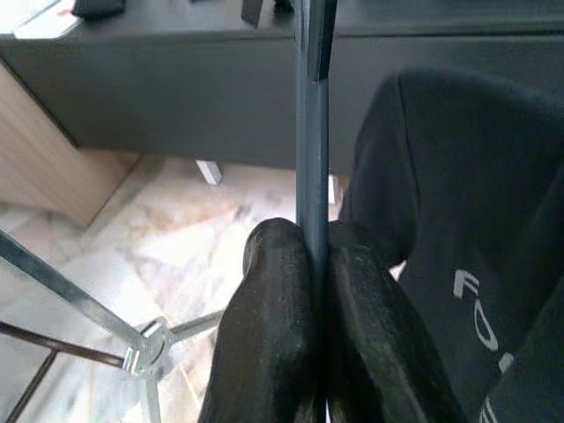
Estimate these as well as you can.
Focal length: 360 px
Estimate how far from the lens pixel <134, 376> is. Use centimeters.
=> Estimated at 52.0 cm.
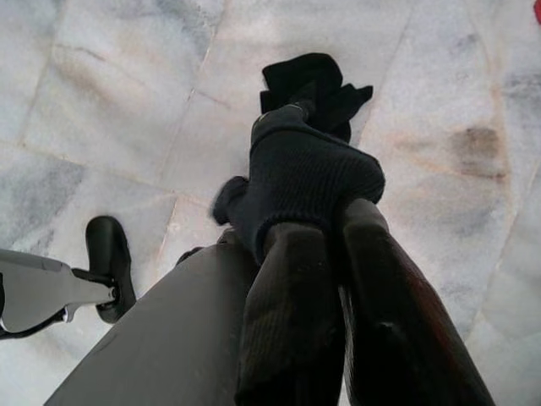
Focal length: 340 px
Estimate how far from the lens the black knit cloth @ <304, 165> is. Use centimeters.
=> Estimated at 10.2 cm.
